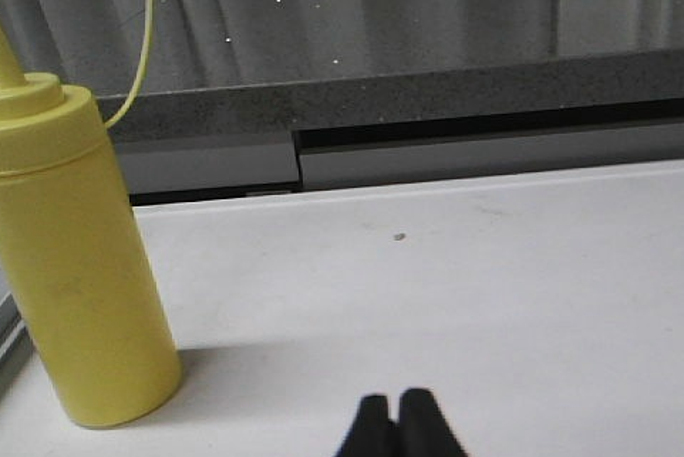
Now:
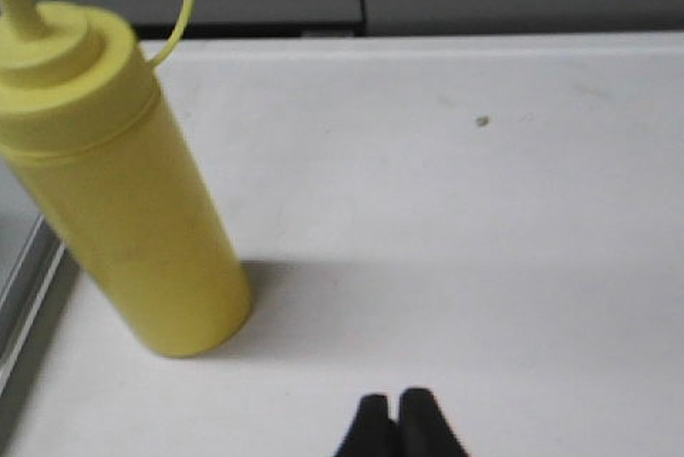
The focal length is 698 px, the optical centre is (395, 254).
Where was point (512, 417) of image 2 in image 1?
hidden
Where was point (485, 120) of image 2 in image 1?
[402, 236]
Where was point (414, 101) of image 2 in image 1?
[341, 229]
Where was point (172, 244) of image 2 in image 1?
[108, 281]
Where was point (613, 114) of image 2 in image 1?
[511, 227]
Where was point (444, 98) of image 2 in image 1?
[367, 226]
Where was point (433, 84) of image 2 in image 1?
[357, 218]
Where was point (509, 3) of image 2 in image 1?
[420, 159]
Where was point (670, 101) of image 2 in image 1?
[558, 216]
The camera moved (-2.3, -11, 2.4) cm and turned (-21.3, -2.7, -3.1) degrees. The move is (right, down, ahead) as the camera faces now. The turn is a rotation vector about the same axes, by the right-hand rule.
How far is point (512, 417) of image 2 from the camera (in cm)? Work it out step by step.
In image 1: hidden, so can't triangulate
Estimated depth ≈ 32.4 cm
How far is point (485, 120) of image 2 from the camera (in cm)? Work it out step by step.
In image 1: (402, 236)
Lens distortion: small
With the camera's turn undone = (402, 236) rotated by (21.3, 2.7, 3.1) degrees = (446, -38)
Disparity in y = -38 - 120 = -158 px
Pixels from centre = -38 - 254 = -292 px
Depth = (focal length · move down - pixels from centre · move ahead) / disparity = (698 · (-11) - (-292) · 2.4) / (-158) = (-7678 - (-700.8)) / (-158) = -6977.2 / (-158) = 44.2 cm
